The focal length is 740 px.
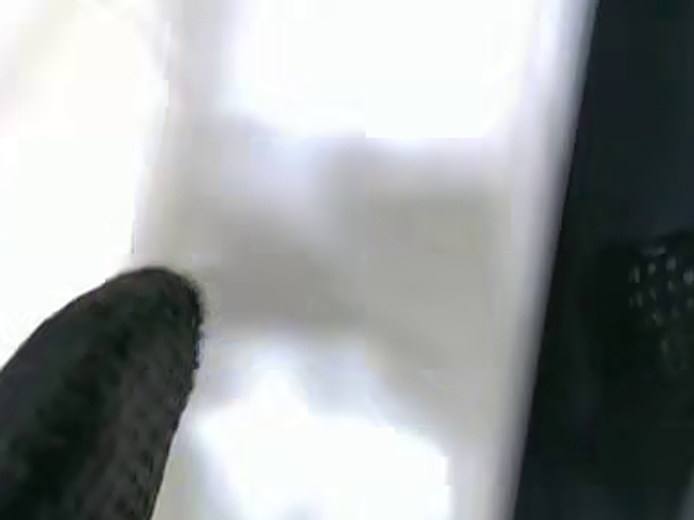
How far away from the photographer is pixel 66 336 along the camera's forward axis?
7.3 cm

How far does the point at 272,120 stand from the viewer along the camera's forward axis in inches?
4.18

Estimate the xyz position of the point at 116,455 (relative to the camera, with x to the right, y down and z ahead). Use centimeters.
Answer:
(-2.1, 1.8, 7.1)

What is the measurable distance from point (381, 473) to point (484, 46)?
0.063m

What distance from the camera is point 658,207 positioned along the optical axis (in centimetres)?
9.7

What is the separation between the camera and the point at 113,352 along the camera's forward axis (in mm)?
74

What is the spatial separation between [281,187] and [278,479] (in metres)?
0.043

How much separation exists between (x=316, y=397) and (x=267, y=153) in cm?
3.6

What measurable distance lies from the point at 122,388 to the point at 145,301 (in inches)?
0.52

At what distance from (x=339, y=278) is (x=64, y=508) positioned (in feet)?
0.173

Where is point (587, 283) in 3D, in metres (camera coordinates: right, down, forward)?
(0.033, 0.003, 0.100)

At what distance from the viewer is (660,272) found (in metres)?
0.086

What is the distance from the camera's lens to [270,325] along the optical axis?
0.108 metres

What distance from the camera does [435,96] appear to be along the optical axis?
104 millimetres

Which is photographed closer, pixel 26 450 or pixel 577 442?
pixel 26 450

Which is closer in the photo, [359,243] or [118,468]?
[118,468]

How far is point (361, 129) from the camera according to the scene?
10.6 cm

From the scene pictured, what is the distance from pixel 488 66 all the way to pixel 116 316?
0.060 m

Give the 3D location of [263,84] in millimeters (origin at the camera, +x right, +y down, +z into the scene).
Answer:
(-12, -25, 106)

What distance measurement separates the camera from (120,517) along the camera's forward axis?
0.072 metres

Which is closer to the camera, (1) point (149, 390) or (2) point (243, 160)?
(1) point (149, 390)
